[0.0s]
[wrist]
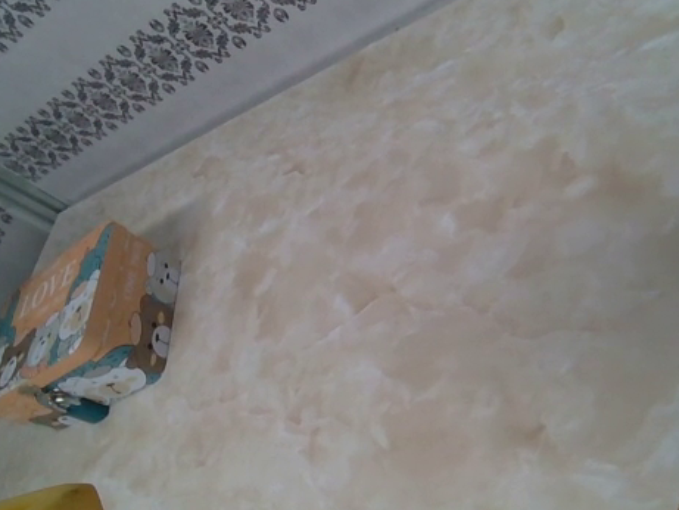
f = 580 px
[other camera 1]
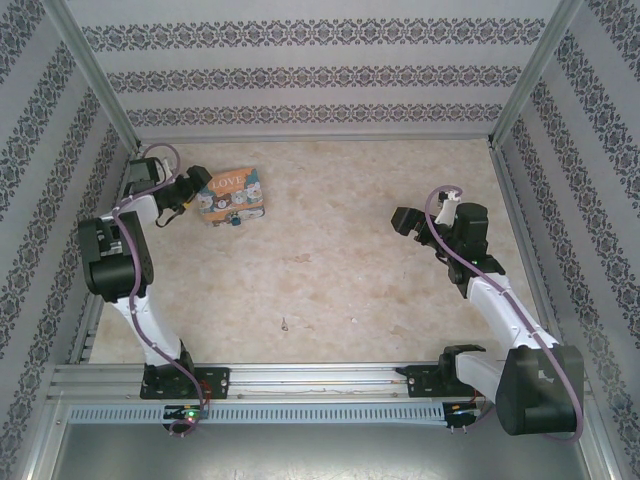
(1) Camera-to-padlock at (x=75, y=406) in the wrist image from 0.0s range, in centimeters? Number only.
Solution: 48.9
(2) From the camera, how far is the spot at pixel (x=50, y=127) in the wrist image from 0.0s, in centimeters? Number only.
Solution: 76.9
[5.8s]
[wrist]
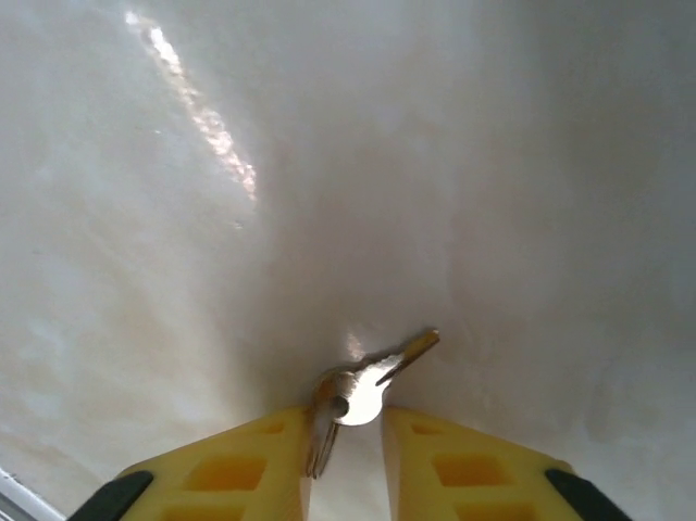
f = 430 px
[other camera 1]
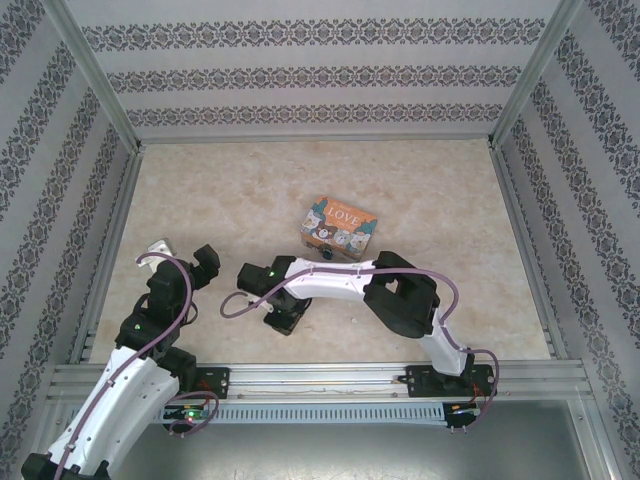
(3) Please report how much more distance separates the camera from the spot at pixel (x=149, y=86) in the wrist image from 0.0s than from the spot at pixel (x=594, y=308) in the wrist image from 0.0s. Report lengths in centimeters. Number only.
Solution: 41.7
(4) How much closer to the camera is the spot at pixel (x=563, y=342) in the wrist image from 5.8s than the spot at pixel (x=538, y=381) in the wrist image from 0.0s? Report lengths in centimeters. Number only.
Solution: 18.1
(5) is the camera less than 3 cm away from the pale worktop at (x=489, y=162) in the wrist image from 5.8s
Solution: No
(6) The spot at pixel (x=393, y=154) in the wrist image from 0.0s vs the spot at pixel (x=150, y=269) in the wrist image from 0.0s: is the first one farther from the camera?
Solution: No
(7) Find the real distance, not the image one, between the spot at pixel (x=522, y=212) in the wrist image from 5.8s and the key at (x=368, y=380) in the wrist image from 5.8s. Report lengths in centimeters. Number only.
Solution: 4.3
